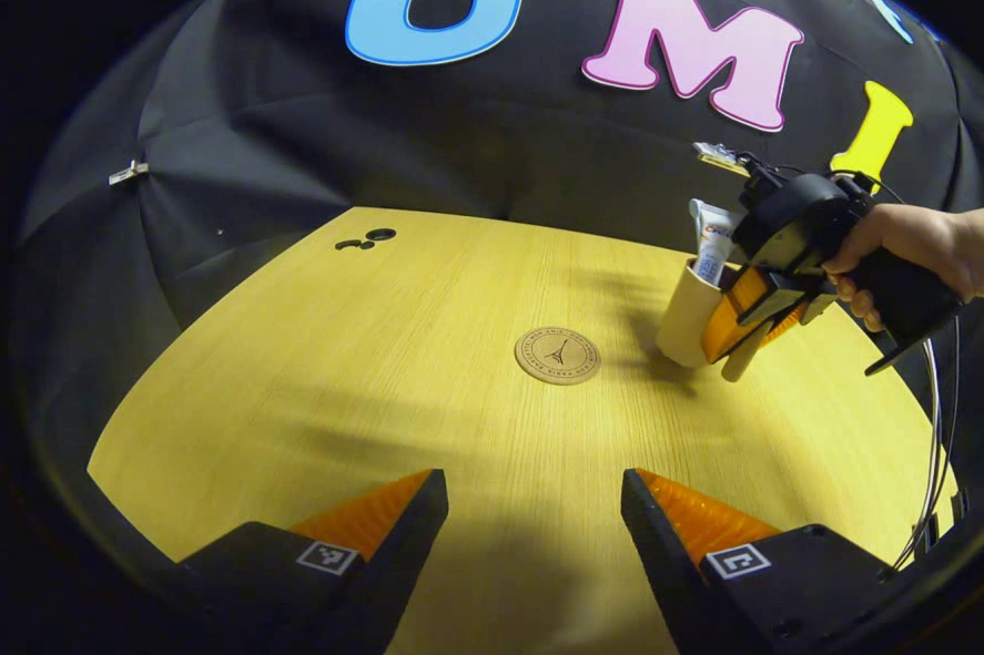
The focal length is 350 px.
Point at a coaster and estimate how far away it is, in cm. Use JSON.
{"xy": [557, 355], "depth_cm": 37.5}
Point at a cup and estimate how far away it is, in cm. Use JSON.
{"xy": [688, 316], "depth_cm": 31.6}
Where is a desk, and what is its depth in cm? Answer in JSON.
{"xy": [364, 390], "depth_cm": 29.1}
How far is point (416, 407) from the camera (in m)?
0.289
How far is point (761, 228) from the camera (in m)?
0.195
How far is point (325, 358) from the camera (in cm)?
31.2
